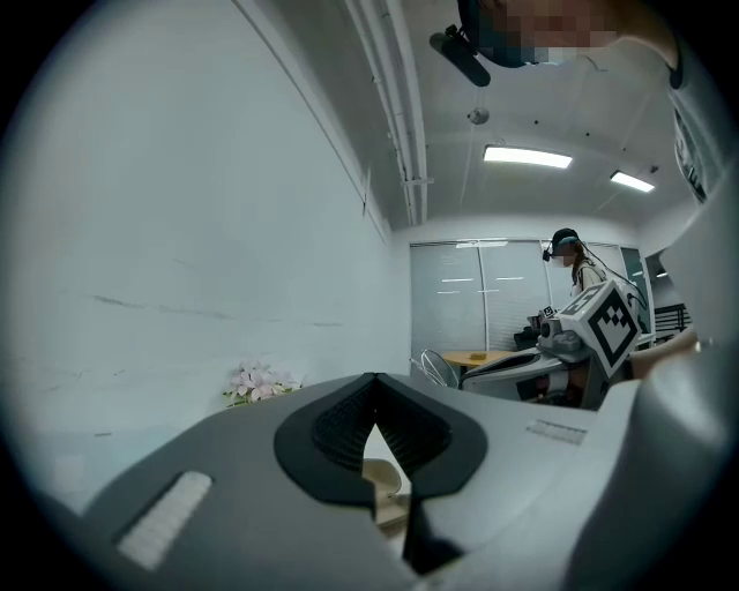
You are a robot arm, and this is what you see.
what depth is pixel (485, 238) at
Give it in cm.
Answer: 229.1
Which one is more in the foreground, pixel (282, 346) or pixel (499, 246)?
Answer: pixel (282, 346)
Checking: how far is pixel (352, 371) from my camera right now, in cm?
Answer: 111.5
Please report the distance between the lens and pixel (462, 150). Give it in cm.
Answer: 196.7
